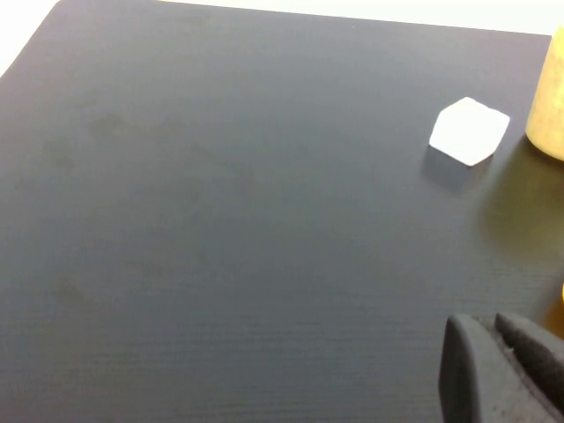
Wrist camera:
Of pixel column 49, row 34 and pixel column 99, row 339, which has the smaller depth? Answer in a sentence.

Between pixel column 49, row 34 and pixel column 99, row 339, the one that comes first in depth is pixel column 99, row 339.

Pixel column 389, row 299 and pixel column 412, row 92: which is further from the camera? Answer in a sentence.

Of pixel column 389, row 299 and pixel column 412, row 92, the one farther from the camera is pixel column 412, row 92.

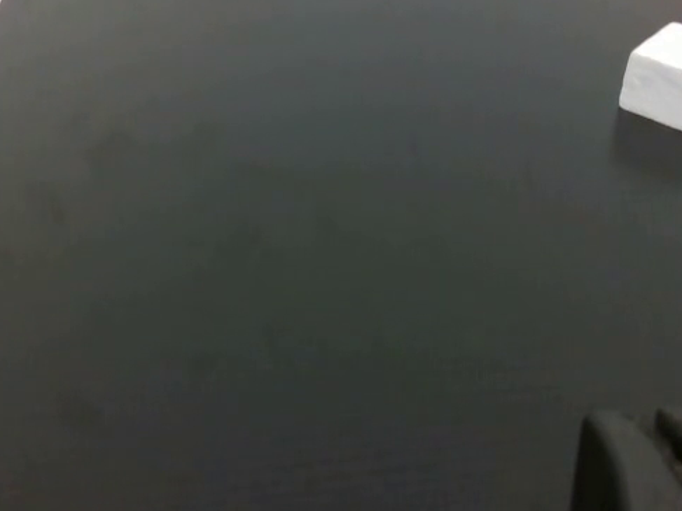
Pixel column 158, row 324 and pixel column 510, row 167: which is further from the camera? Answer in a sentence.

Of pixel column 158, row 324 and pixel column 510, row 167, the one farther from the camera is pixel column 510, row 167.

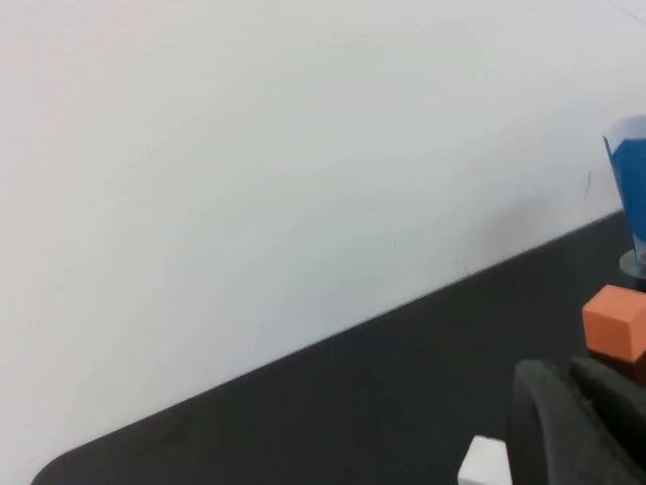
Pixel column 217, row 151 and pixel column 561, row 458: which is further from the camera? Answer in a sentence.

Of pixel column 217, row 151 and pixel column 561, row 458, the one farther from the camera is pixel column 217, row 151.

